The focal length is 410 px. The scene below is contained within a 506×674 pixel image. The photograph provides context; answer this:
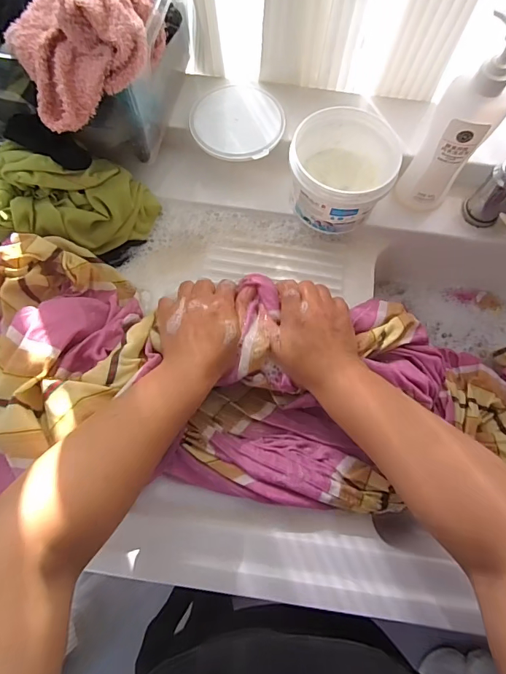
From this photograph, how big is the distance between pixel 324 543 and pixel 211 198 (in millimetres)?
562

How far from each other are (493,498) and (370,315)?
231 mm

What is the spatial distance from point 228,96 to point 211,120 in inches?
1.99

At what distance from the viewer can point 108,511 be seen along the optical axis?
0.322 metres

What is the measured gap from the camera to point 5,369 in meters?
0.394

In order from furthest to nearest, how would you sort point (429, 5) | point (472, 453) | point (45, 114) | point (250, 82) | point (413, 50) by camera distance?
1. point (250, 82)
2. point (413, 50)
3. point (429, 5)
4. point (45, 114)
5. point (472, 453)

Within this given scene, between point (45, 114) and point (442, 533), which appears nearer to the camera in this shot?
point (442, 533)

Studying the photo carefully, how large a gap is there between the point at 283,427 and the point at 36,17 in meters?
0.496

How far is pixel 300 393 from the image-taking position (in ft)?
1.501

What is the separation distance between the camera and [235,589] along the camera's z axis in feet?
1.389

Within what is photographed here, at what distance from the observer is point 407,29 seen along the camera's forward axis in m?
0.463

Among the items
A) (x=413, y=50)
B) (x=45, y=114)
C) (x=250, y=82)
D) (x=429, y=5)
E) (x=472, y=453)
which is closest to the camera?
(x=472, y=453)

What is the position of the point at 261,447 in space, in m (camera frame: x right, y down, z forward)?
(0.009, 0.115, 0.452)

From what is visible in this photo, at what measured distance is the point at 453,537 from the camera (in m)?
0.326

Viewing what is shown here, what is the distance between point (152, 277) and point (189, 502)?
27.2 centimetres

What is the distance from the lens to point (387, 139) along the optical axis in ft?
1.590

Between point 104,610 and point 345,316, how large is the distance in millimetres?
1342

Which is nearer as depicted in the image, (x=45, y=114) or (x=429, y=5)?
(x=45, y=114)

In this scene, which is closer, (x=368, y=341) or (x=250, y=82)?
(x=368, y=341)

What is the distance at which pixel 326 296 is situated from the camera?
18.13 inches

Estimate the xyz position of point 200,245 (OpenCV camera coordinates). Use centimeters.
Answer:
(-7.0, -12.6, 54.9)

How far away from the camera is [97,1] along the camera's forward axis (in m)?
0.340

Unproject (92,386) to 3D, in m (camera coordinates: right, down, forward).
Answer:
(-0.151, 0.044, 0.394)
